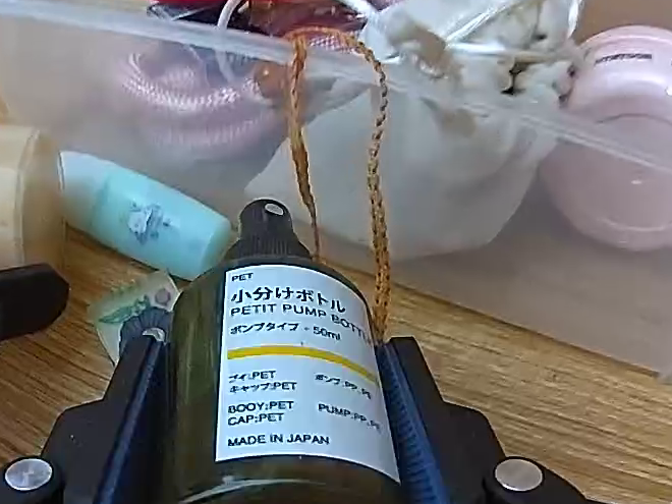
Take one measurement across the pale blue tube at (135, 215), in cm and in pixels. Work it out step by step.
Actual size ≈ 2.3 cm
Opposite edges: (118, 253), (153, 180)
Size in the image = √((153 − 118)² + (253 − 180)²) = 81 px
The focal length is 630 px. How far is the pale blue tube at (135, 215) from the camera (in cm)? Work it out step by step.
Distance = focal length × actual size / size in the image = 630 × 2.3 / 81 = 17.9 cm
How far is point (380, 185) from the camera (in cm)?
13.6
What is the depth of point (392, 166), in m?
0.130
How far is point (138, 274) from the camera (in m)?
0.175
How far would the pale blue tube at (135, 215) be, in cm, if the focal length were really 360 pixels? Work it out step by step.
Distance = focal length × actual size / size in the image = 360 × 2.3 / 81 = 10.2 cm
